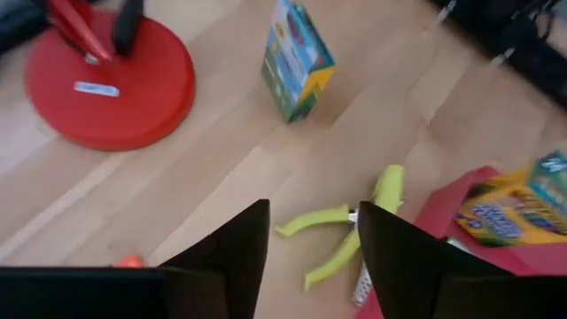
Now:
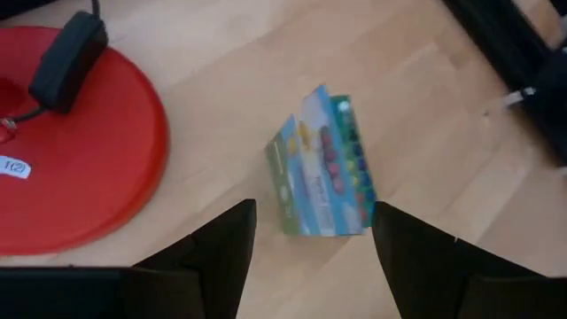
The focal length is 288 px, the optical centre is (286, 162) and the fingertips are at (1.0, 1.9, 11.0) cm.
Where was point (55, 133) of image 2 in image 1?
[125, 70]
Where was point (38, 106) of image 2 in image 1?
[114, 50]
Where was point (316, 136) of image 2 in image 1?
[285, 22]
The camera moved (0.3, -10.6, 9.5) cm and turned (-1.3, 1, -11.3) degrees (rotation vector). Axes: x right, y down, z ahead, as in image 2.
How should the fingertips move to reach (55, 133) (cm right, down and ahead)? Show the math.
Same point in image 1: (125, 70)
Lens distortion: small
Without the rotation = (125, 70) rotated by (1.3, -1, 11.3) degrees = (139, 31)
Shift in y = 31 - 133 = -102 px
Pixels from centre = 31 - 162 = -131 px
Depth = (focal length · move down - pixels from centre · move ahead) / shift = (288 · (-10.6) - (-131) · 9.5) / (-102) = (-3052.8 - (-1244.5)) / (-102) = -1808.3 / (-102) = 17.7 cm
Right of the camera ≈ -14.4 cm
Down from the camera ≈ -1.8 cm
From the fingertips = (right, down, depth) - fingertips = (-14.4, -1.8, 17.7) - (1.0, 1.9, 11.0) = (-15.4, -3.7, 6.7) cm
Between the fingers? no
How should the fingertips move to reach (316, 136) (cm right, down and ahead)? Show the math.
Same point in image 1: (285, 22)
Lens distortion: small
Without the rotation = (285, 22) rotated by (1.3, -1, 11.3) degrees = (308, 16)
Shift in y = 16 - 136 = -120 px
Pixels from centre = 16 - 162 = -146 px
Depth = (focal length · move down - pixels from centre · move ahead) / shift = (288 · (-10.6) - (-146) · 9.5) / (-120) = (-3052.8 - (-1387)) / (-120) = -1665.8 / (-120) = 13.9 cm
Right of the camera = (x - centre x) · depth / focal length = (316 - 286) · 13.9 / 288 = 1.4 cm
Down from the camera = (y - centre y) · depth / focal length = (136 - 162) · 13.9 / 288 = -1.3 cm
From the fingertips = (right, down, depth) - fingertips = (1.4, -1.3, 13.9) - (1.0, 1.9, 11.0) = (0.4, -3.2, 2.9) cm
Between the fingers? no
